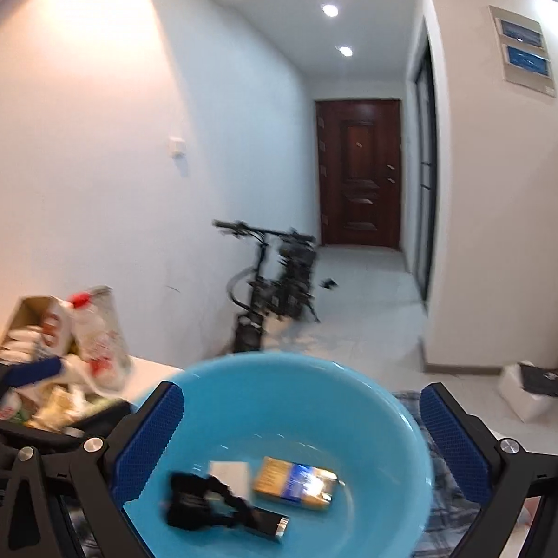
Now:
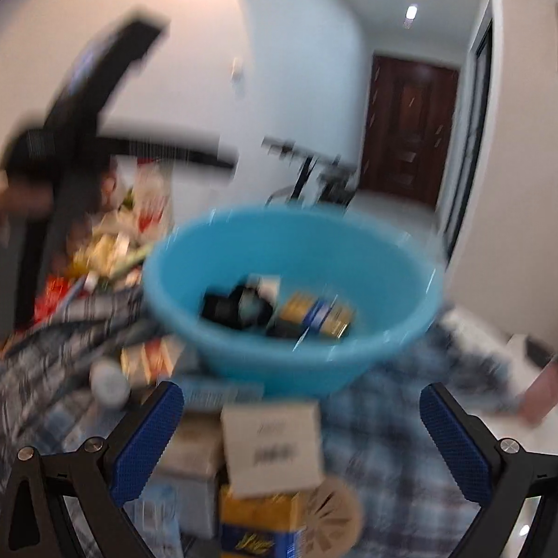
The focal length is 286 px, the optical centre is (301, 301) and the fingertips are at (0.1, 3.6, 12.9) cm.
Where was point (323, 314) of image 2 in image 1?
[303, 483]
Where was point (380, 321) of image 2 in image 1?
[368, 482]
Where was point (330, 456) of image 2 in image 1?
out of view
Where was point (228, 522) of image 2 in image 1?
out of view
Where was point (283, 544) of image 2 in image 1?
out of view
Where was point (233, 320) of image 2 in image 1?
[202, 514]
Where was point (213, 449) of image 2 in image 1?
out of view
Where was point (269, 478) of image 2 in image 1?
out of view
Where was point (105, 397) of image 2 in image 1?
out of view
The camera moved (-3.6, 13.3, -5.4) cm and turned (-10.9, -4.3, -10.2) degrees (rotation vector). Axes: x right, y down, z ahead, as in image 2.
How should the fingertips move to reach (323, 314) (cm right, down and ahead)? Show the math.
Match in image 1: (303, 483)
Lens distortion: too large to triangulate
Depth by eye ≈ 35.6 cm
Right of the camera = (x − centre x) × depth ÷ focal length = (323 − 301) × 35.6 ÷ 286 = 2.7 cm
Down from the camera = (y − centre y) × depth ÷ focal length = (314 − 301) × 35.6 ÷ 286 = 1.6 cm
Offset = (right, down, depth) − fingertips = (2.7, 1.6, 35.6) − (0.1, 3.6, 12.9) = (2.6, -2.0, 22.7) cm
Is that point where the fingertips would close? no
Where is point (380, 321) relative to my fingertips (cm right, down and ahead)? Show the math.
Match in image 1: (368, 482)
Lens distortion: too large to triangulate
Depth by eye ≈ 33.4 cm
Right of the camera ≈ 9.6 cm
Down from the camera ≈ 2.4 cm
Offset = (right, down, depth) − fingertips = (9.6, 2.4, 33.4) − (0.1, 3.6, 12.9) = (9.5, -1.2, 20.5) cm
Is that point where the fingertips would close? no
